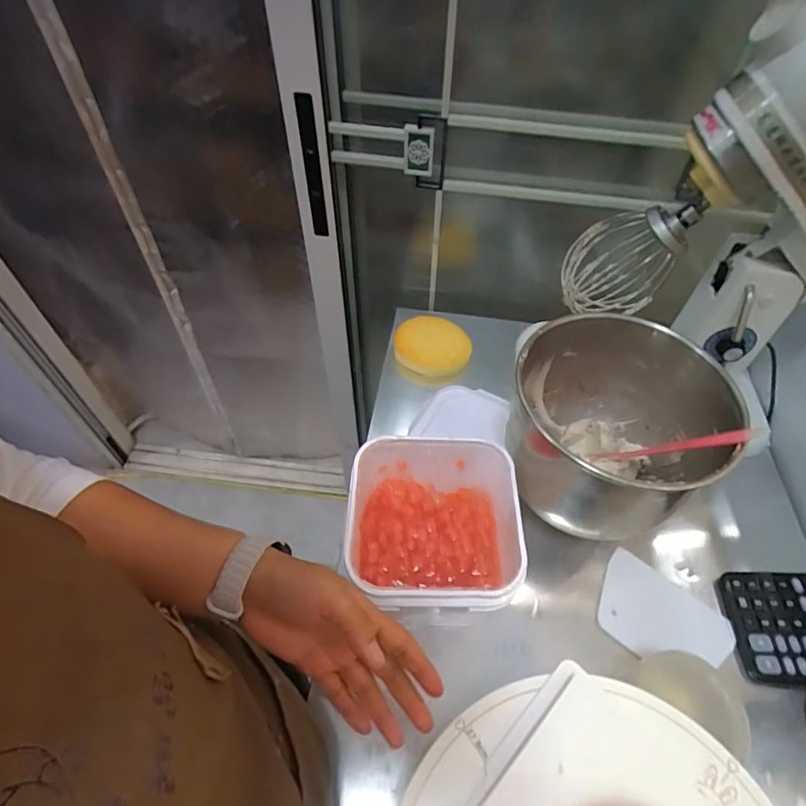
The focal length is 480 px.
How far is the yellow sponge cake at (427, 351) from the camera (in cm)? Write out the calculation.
Edge pixels: (393, 346), (472, 346)
True span ≈ 12.9 cm
Span in the image = 472 - 393 = 79 px
Distance = focal length * true span / span in the image = 480 * 12.9 / 79 = 78.4 cm
